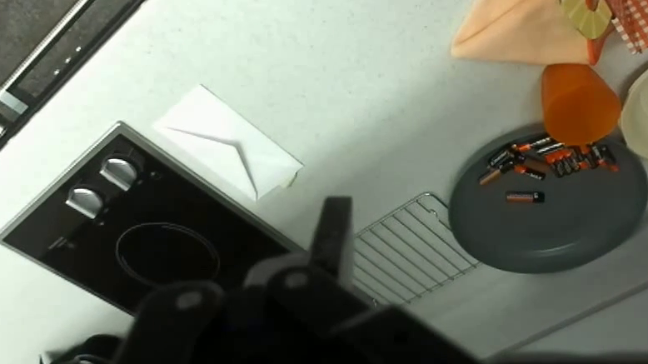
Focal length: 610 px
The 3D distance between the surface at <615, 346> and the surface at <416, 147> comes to 14.1 inches.
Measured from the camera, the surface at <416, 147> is 30.0 inches away.
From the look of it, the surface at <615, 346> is 29.6 inches from the camera.
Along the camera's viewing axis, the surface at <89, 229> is 35.2 inches out.
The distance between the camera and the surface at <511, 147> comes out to 28.9 inches.
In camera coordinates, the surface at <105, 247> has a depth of 36.1 inches.
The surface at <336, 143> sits 30.2 inches from the camera.
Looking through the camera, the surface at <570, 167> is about 29.2 inches away.
